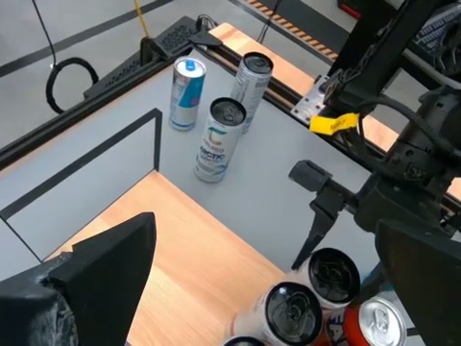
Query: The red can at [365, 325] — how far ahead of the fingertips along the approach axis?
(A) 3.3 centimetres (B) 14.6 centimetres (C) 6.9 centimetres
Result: B
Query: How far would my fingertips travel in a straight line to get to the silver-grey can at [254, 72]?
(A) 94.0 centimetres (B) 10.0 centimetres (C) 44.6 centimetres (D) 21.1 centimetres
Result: C
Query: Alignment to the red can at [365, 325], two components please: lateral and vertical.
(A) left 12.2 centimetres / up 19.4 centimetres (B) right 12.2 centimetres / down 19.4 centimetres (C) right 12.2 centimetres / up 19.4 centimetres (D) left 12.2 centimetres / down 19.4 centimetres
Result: B
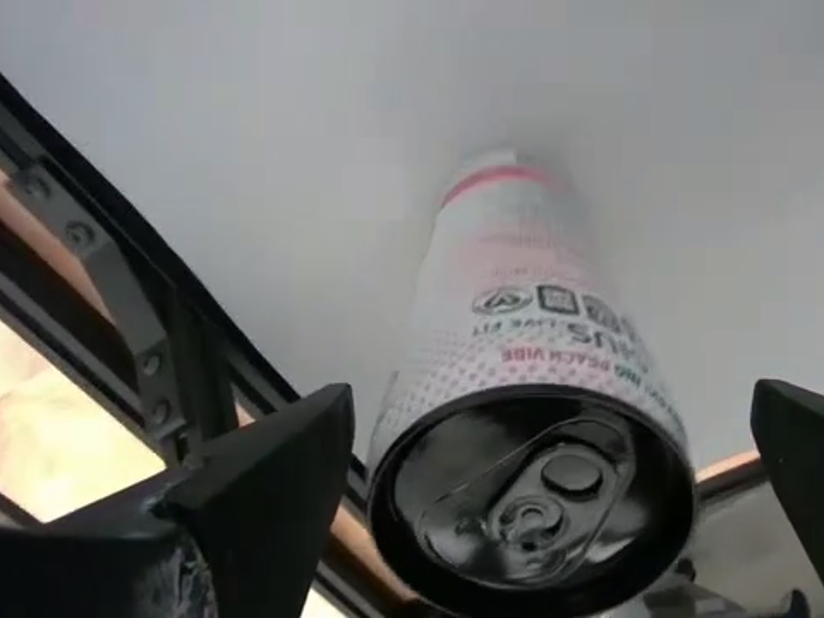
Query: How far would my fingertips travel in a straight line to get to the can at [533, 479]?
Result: 2.2 centimetres
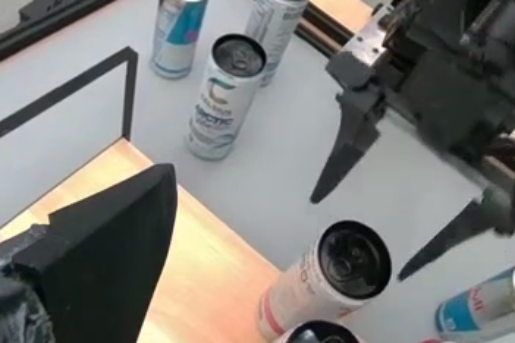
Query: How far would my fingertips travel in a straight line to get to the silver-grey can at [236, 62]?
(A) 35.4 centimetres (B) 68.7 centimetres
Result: A
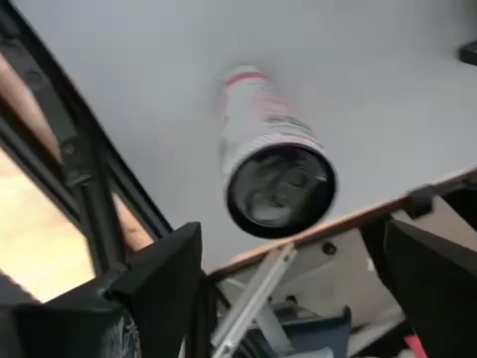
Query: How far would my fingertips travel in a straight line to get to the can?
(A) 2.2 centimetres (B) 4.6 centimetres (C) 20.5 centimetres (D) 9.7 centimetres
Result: B
